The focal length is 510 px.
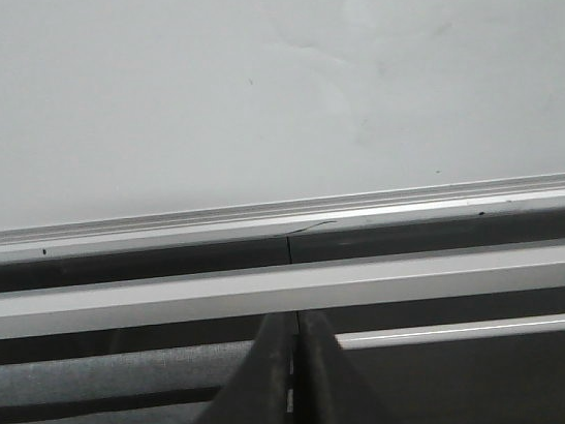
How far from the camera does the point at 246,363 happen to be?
0.289ft

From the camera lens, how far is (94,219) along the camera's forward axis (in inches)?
10.08

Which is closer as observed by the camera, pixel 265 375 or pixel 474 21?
pixel 265 375

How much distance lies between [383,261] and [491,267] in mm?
57

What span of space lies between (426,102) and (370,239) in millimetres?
80

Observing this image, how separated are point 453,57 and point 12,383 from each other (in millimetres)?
304

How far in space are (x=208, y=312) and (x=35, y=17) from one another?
0.548ft

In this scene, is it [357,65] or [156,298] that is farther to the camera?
[156,298]

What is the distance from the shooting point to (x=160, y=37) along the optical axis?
0.673ft

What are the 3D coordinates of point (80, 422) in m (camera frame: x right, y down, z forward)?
(-0.132, 0.137, 0.342)

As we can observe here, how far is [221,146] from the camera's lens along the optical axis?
234 millimetres

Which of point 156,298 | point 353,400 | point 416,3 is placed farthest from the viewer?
point 156,298

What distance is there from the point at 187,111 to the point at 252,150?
1.34 inches

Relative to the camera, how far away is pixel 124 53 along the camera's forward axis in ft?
0.68

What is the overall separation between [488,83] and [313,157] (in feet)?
0.27

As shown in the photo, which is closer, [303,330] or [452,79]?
[303,330]

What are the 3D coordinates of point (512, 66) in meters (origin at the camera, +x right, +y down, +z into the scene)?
(0.098, -0.061, 0.214)

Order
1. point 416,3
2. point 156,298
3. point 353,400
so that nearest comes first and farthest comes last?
1. point 353,400
2. point 416,3
3. point 156,298

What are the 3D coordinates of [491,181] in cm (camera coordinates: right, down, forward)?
(10.3, -1.5, 25.0)

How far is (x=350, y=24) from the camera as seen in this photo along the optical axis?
0.666ft

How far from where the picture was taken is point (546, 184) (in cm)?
25.0

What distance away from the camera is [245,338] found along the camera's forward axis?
30.6 cm

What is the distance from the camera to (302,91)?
219 mm
